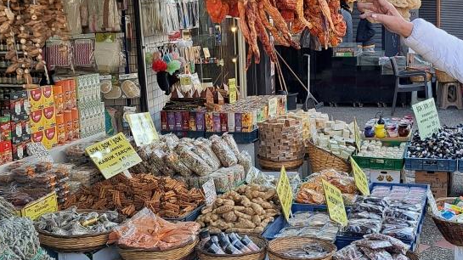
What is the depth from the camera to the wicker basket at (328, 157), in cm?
596.9
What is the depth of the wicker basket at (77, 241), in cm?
389.8
